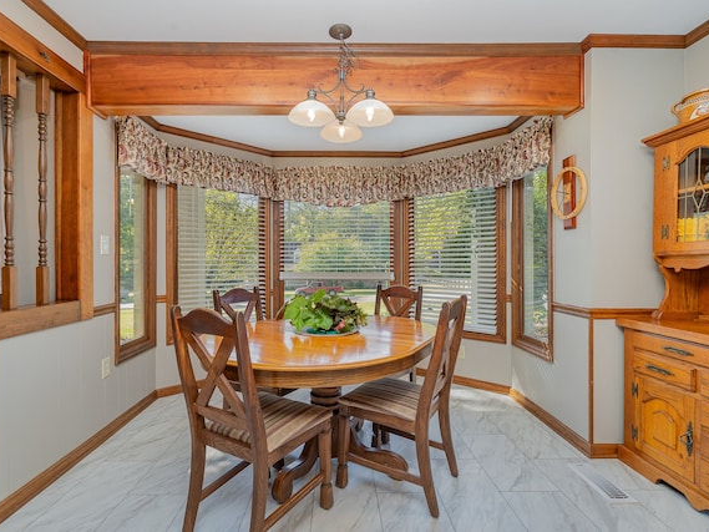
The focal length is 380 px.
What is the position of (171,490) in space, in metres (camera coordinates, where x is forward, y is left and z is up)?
(1.96, 0.96, -1.17)

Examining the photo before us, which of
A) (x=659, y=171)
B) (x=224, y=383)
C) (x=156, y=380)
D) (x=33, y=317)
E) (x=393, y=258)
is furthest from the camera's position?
(x=393, y=258)

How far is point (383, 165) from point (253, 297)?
2119mm

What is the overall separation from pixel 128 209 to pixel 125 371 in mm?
1265

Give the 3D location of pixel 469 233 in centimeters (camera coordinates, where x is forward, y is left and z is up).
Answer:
(376, -112, 32)

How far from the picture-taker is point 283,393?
2.74m

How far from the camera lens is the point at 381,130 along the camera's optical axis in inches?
137

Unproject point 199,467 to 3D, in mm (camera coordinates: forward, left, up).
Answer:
(1601, 660, -860)

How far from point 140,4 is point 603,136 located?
2747 millimetres

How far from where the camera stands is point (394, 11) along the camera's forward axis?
6.75 feet

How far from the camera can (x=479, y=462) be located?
227 cm

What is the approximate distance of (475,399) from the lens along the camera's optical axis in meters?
3.35

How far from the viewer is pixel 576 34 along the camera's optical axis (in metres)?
2.32

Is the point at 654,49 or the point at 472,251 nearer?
the point at 654,49

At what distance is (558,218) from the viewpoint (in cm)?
268

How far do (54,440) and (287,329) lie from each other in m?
1.38

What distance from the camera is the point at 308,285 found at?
4.17 m

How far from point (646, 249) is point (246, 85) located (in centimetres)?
268

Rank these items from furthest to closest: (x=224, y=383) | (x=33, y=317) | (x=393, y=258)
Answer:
(x=393, y=258)
(x=33, y=317)
(x=224, y=383)

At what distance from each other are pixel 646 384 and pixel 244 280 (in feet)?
10.9

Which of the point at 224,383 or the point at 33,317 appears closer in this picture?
the point at 224,383

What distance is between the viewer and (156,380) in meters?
3.26
